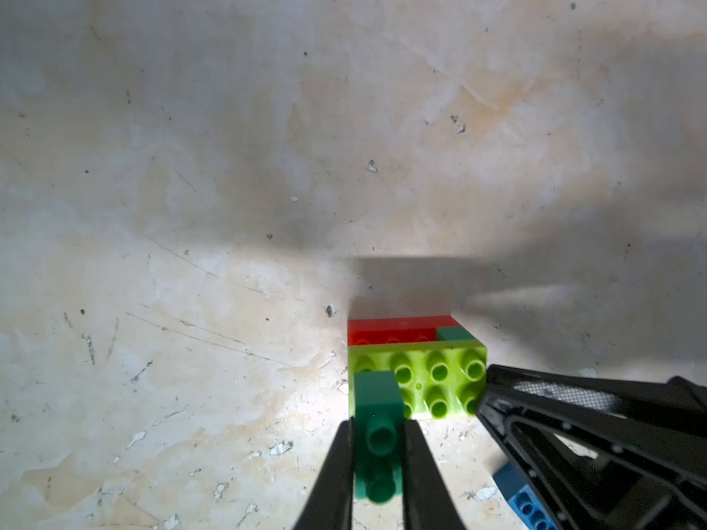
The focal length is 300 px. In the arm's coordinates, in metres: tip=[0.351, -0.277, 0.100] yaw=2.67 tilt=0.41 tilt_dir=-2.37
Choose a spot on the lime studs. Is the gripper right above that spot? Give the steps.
Lime studs: pixel (437, 376)
Where the gripper would land: (364, 343)
Error right in the picture ≈ 0.029 m
Error up in the picture ≈ 0.000 m
Picture right, in the arm's axes = (cos(yaw), sin(yaw)) = (cos(2.67), sin(2.67)) = (-0.891, 0.454)
Picture up, in the arm's axes = (-sin(yaw), cos(yaw)) = (-0.454, -0.891)
Move = error right × picture right + error up × picture up = 0.029 × (-0.891, 0.454) + 0.000 × (-0.454, -0.891) = (-0.026, 0.013) m
Goal = tip + move = (0.351, -0.277) + (-0.026, 0.013) = (0.325, -0.264) m
Length of the move = √((-0.026)² + 0.013²) = 0.029 m
Lined up (within 0.02 m)? 0.029 ≥ 0.02, so no
